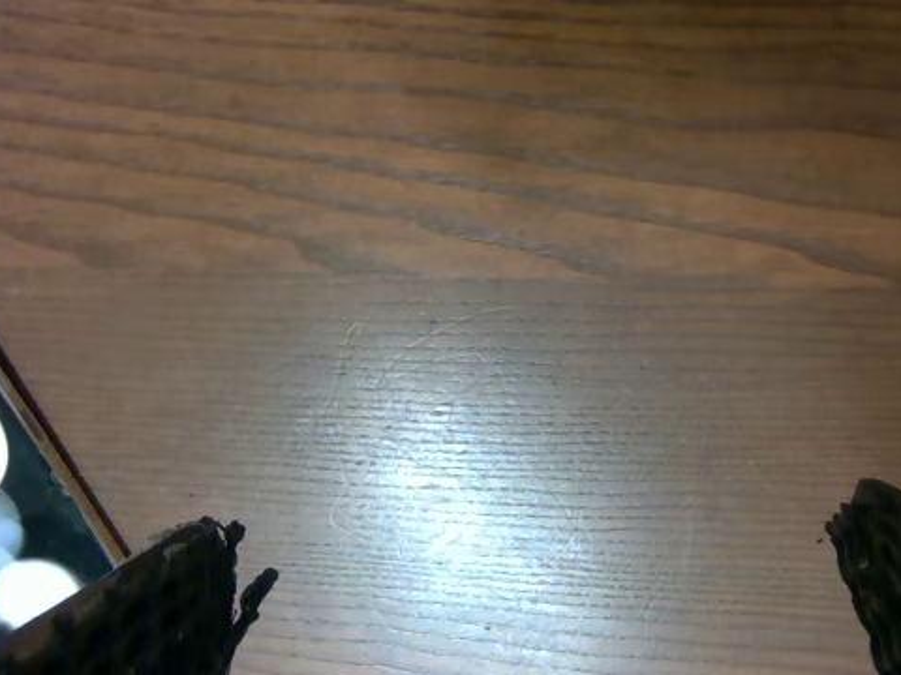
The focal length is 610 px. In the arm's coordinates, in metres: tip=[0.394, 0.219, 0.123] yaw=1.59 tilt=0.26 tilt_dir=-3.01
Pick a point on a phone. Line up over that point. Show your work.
Phone: pixel (21, 542)
Where the gripper would land: (526, 370)
Error right in the image ~ -0.198 m
Error up in the image ~ -0.071 m
Image right, in the arm's axes = (cos(yaw), sin(yaw)) = (cos(1.59), sin(1.59)) = (-0.019, 1.000)
Image up, in the arm's axes = (-sin(yaw), cos(yaw)) = (-1.000, -0.019)
Move = error right * image right + error up * image up = -0.198 * (-0.019, 1.000) + (-0.071) * (-1.000, -0.019) = (0.075, -0.197) m
Target = tip + move = (0.394, 0.219) + (0.075, -0.197) = (0.469, 0.022) m
Length of the move = sqrt(0.075**2 + (-0.197)**2) = 0.211 m
Lined up already (within 0.02 m)? 0.211 >= 0.02, so no
